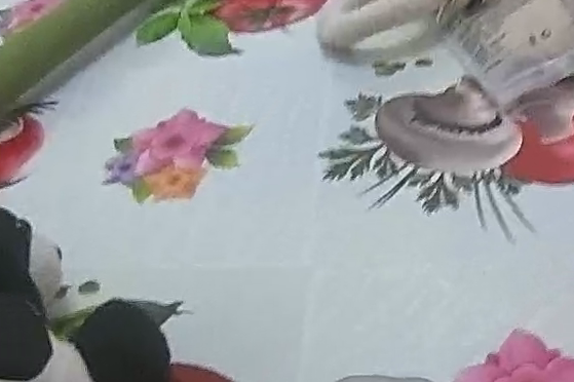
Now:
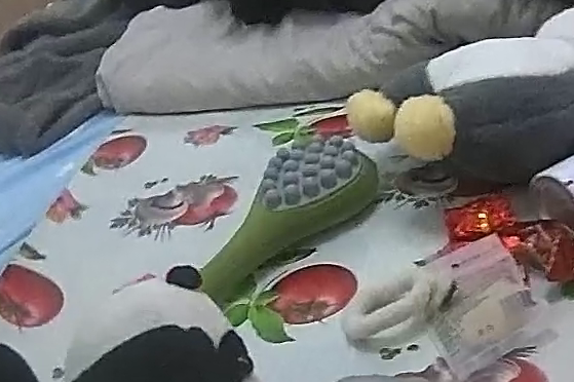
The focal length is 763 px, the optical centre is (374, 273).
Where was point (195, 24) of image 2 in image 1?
out of view
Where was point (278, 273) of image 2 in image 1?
out of view
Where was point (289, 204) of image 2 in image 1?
out of view
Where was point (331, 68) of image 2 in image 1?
out of view
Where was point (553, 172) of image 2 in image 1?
out of view
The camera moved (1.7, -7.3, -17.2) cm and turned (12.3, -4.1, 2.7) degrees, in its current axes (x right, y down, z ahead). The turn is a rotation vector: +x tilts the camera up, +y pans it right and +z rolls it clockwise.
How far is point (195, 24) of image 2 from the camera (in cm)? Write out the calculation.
Match in image 1: out of view, so can't triangulate
Depth ≈ 95.0 cm
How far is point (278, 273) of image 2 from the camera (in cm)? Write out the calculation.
Match in image 1: out of view, so can't triangulate
Depth ≈ 60.5 cm
